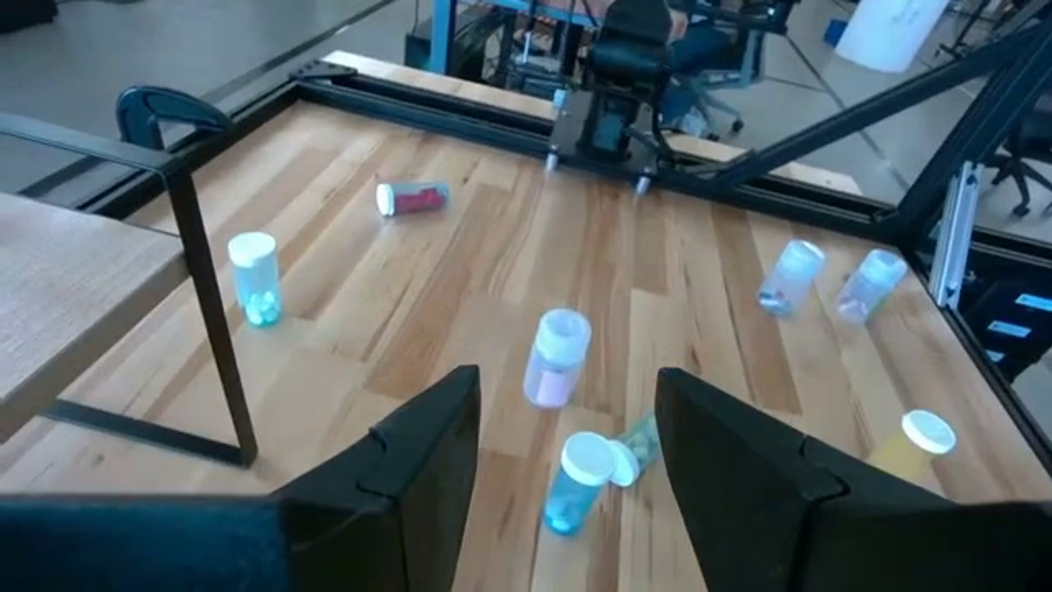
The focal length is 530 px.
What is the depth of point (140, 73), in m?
2.432
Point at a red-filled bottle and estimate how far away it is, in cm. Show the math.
Pixel: (416, 199)
Opposite edges: (375, 200), (446, 200)
Apparent size = 446 - 375 = 71 px
Real size ≈ 6.5 cm
Depth = focal length × real size / apparent size = 530 × 6.5 / 71 = 48.5 cm
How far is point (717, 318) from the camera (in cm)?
45.6
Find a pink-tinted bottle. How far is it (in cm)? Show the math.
Pixel: (556, 357)
Opposite edges: (531, 352), (582, 365)
Apparent size = √((582 - 531)² + (365 - 352)²) = 53 px
Real size ≈ 3.2 cm
Depth = focal length × real size / apparent size = 530 × 3.2 / 53 = 32.0 cm
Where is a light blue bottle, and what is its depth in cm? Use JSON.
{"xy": [255, 275], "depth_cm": 33.3}
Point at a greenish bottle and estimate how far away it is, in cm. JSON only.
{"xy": [633, 451], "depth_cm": 32.1}
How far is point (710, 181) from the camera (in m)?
0.609
